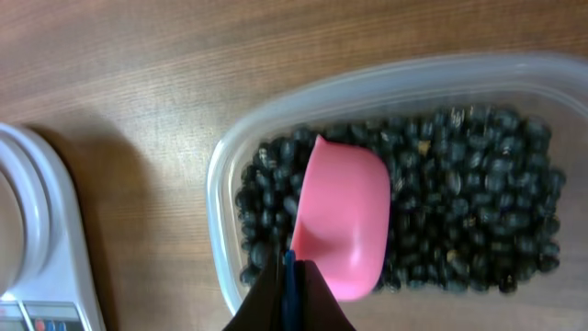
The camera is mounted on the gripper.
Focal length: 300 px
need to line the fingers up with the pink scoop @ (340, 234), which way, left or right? From what I can see, right.
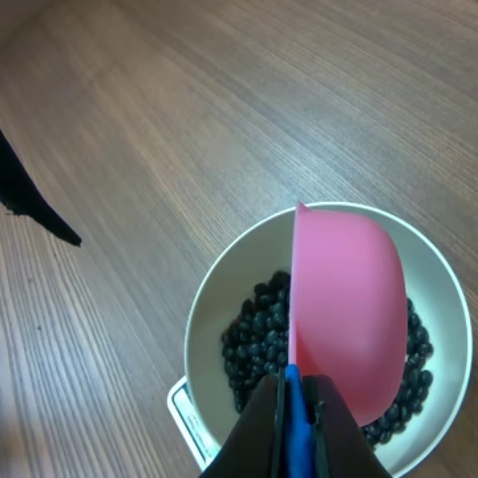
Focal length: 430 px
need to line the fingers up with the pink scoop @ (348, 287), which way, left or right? From what I can see, right.
